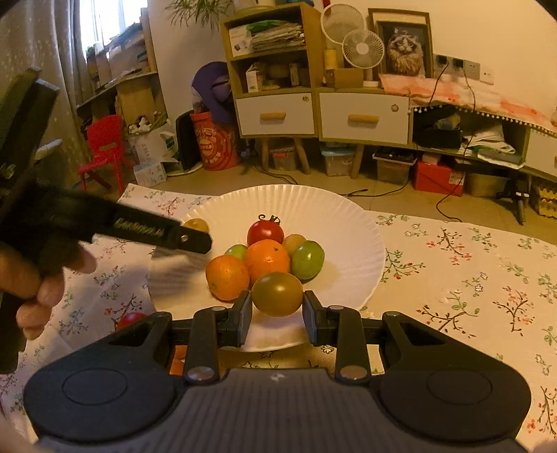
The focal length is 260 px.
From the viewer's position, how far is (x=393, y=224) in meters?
0.28

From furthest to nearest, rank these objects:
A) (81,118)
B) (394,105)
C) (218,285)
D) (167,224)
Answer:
(81,118), (394,105), (218,285), (167,224)

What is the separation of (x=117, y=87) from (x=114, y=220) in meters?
1.77

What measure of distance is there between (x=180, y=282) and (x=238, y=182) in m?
1.04

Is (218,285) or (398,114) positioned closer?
(218,285)

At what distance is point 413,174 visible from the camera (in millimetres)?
984

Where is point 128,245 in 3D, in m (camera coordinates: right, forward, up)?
(-0.207, 0.321, -0.011)

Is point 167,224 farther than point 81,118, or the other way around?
point 81,118

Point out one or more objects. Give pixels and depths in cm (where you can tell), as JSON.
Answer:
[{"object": "dark stem", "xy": [276, 219]}, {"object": "floral-print cloth", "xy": [470, 279], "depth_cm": 19.3}, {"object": "red fruit", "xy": [131, 319]}, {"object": "round olive-brown tomato", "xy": [277, 293], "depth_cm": 13.9}, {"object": "white fluted paper plate", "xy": [348, 223], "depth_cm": 24.4}]

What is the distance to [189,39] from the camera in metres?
1.16

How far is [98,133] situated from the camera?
4.193 feet

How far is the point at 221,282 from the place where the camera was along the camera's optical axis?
0.639 ft

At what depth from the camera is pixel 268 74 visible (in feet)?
3.40

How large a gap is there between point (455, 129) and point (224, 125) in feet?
3.55

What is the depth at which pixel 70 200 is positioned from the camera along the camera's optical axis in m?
0.09

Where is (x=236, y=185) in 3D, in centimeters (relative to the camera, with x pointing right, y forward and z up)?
(-18.9, 119.5, 24.5)

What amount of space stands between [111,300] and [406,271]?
1.008ft

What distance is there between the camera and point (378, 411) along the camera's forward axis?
40 mm
